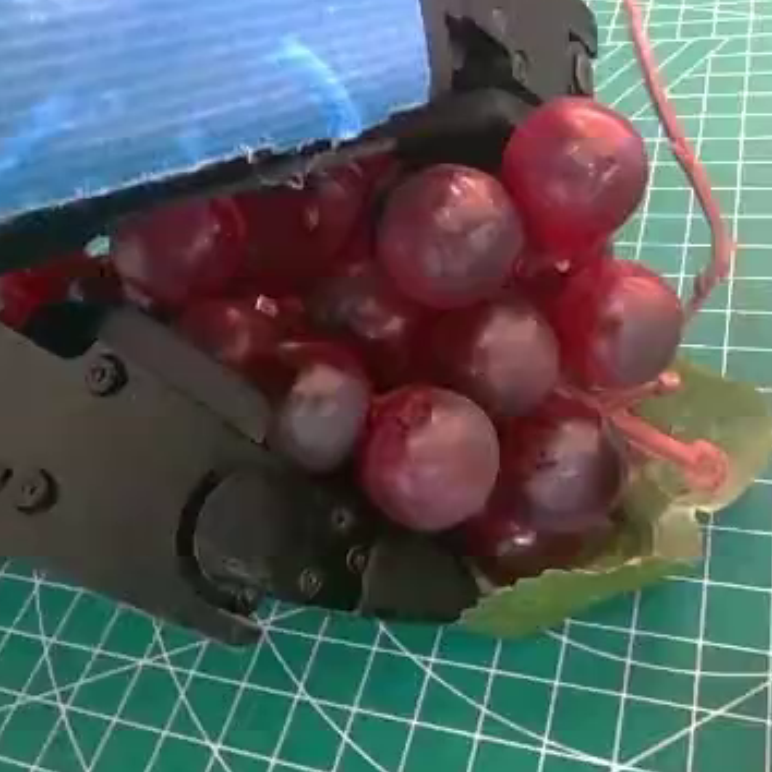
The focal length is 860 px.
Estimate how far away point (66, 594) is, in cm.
15.2
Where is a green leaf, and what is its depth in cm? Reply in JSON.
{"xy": [661, 478], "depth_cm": 12.7}
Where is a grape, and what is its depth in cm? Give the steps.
Location: (465, 334)
Opposite edges: (480, 307), (514, 415)
Size in the image = sqrt((514 - 480)**2 + (415 - 307)**2) = 113 px
Real size ~ 1.5 cm
Distance = focal length * real size / size in the image = 860 * 1.5 / 113 = 11.4 cm
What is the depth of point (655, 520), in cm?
12.4
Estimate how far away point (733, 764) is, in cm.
11.0
